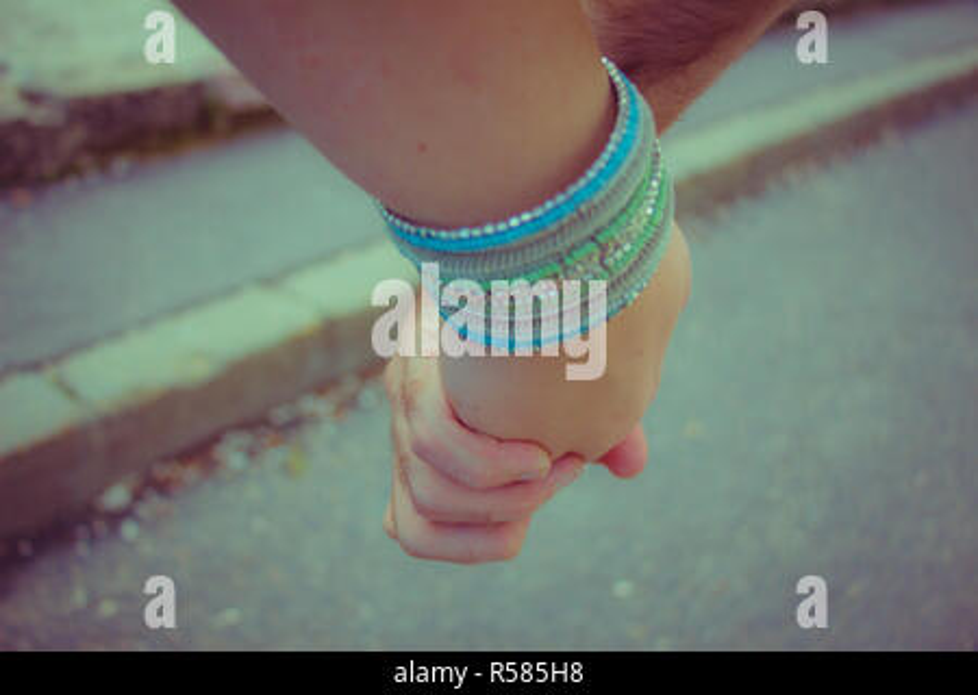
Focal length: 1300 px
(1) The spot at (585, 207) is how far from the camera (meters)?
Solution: Looks like 0.302 meters.
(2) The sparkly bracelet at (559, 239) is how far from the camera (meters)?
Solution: Looks like 0.302 meters.
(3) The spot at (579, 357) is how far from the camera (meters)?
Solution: Looks like 0.331 meters.
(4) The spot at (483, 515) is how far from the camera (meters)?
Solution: Looks like 0.368 meters.
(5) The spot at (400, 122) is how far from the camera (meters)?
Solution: Looks like 0.283 meters.
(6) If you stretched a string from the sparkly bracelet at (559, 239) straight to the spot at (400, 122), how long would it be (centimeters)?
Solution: Close to 4.7 centimeters.
